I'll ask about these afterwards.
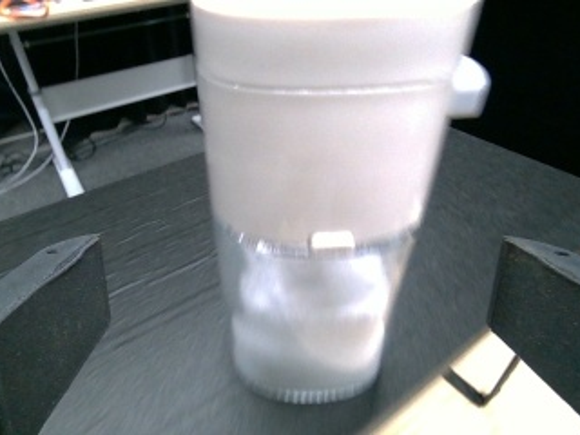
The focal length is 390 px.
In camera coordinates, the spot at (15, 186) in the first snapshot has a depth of one hundred seventy-one centimetres.
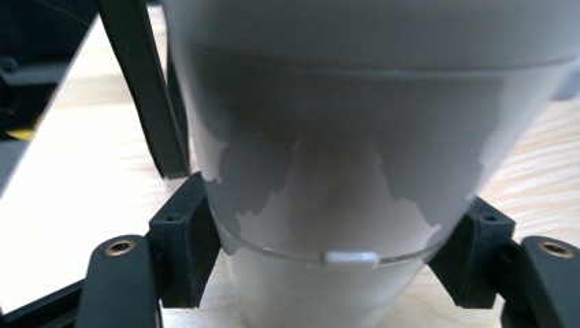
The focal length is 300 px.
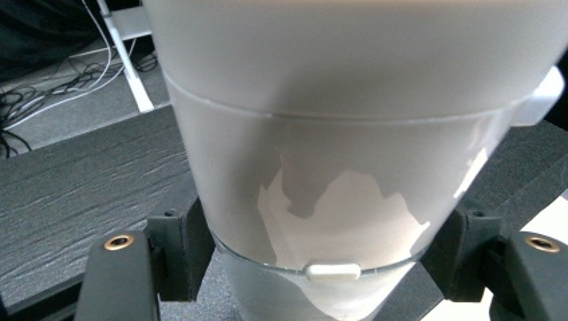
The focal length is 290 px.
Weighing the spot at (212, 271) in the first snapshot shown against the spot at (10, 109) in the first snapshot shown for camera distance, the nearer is the spot at (212, 271) in the first snapshot shown.
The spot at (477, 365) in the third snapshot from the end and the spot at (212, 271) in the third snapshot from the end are twenty-four centimetres apart.
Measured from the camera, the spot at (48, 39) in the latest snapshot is one hundred sixty-five centimetres away.
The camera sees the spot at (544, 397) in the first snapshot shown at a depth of thirty-two centimetres.
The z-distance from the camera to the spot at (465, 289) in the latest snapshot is eight centimetres.
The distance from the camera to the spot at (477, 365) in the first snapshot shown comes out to thirty-four centimetres.
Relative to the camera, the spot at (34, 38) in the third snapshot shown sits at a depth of one hundred sixty-one centimetres.
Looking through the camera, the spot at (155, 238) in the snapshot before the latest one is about seven centimetres away.
